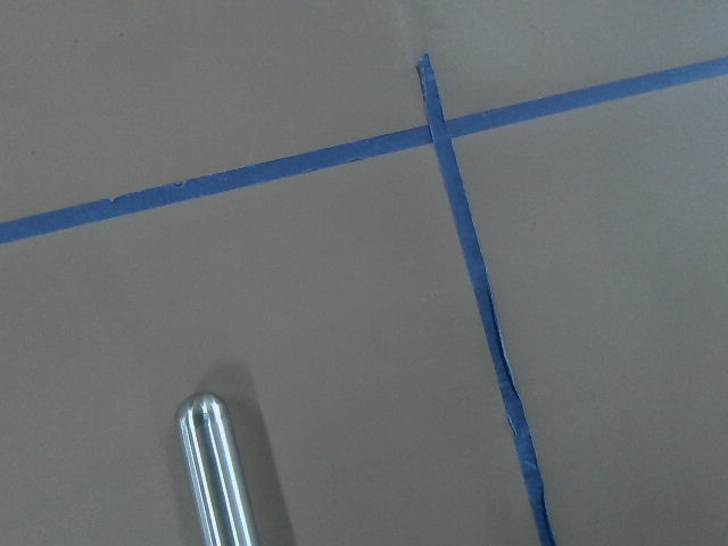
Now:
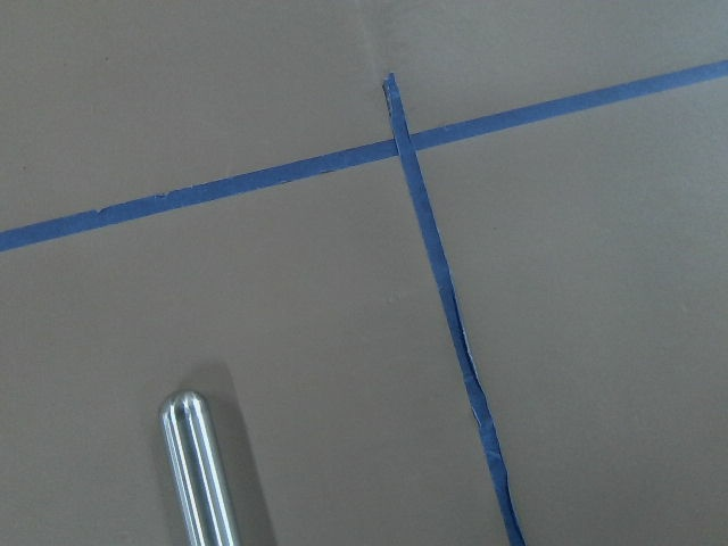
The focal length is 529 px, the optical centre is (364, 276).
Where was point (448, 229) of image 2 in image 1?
[485, 223]
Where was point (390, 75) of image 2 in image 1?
[425, 56]
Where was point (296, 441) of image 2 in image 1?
[320, 449]
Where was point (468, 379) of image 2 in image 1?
[503, 384]
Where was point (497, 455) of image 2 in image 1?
[533, 465]
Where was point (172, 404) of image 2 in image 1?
[190, 408]
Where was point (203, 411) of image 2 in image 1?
[222, 416]
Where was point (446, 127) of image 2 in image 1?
[484, 113]
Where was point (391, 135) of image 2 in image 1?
[425, 121]
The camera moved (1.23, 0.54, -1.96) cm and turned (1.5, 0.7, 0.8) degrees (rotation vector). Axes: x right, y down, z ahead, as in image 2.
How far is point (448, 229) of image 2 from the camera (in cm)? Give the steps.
Match in image 1: (485, 223)
Lens distortion: small
With the camera's turn undone = (485, 223) rotated by (-1.5, -0.7, -0.8) degrees = (477, 235)
Shift in x = 477 - 448 = 29 px
Pixels from centre = 477 - 364 = 113 px
Depth = (focal length * move right - pixels from centre * move ahead) / shift = (529 * 1.23 - 113 * (-1.96)) / 29 = (650.67 - (-221.48)) / 29 = 872.15 / 29 = 30.1 cm
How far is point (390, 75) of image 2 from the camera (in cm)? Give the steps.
Match in image 1: (425, 56)
Lens distortion: small
With the camera's turn undone = (425, 56) rotated by (-1.5, -0.7, -0.8) degrees = (415, 72)
Shift in x = 415 - 390 = 25 px
Pixels from centre = 415 - 364 = 51 px
Depth = (focal length * move right - pixels from centre * move ahead) / shift = (529 * 1.23 - 51 * (-1.96)) / 25 = (650.67 - (-99.96)) / 25 = 750.63 / 25 = 30.0 cm
